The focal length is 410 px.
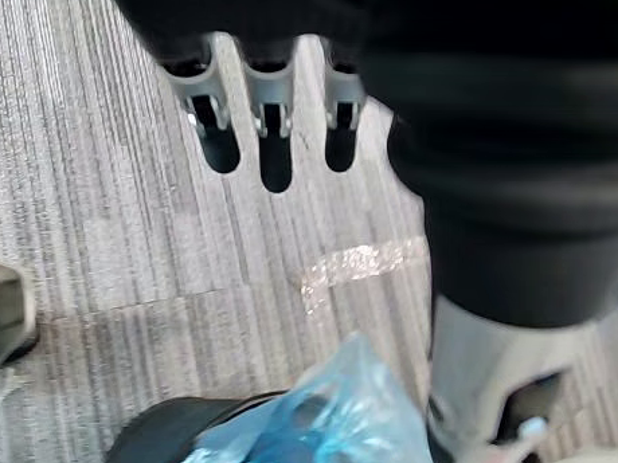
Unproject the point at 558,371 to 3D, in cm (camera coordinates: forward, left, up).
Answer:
(6.0, -3.8, -2.1)

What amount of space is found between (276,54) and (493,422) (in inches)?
3.91

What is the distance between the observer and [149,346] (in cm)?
46.5

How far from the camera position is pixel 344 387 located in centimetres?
24.0

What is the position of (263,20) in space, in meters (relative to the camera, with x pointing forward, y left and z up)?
(0.066, 0.007, 0.033)

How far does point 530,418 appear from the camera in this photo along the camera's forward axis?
66 mm

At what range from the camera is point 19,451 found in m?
0.381

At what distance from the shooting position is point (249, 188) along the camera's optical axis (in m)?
0.592

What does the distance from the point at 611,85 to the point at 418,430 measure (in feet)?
0.803

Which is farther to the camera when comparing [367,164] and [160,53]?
[367,164]

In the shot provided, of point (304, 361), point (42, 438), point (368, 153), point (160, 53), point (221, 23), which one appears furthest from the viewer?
point (368, 153)

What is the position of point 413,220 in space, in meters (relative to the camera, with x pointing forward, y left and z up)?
(0.780, -0.201, 0.020)

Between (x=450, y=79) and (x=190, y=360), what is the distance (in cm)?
49.7

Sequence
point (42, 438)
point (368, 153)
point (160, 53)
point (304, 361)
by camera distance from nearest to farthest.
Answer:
1. point (160, 53)
2. point (42, 438)
3. point (304, 361)
4. point (368, 153)

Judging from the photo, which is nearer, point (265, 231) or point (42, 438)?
point (42, 438)

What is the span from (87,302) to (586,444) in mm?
1119

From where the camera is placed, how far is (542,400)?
64mm

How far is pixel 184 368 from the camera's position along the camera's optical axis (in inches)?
18.82

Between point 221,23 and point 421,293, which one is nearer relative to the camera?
point 221,23

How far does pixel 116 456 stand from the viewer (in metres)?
0.393

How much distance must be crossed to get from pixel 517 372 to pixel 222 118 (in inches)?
5.20

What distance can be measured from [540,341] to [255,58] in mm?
100

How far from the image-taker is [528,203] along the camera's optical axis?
4.5 cm
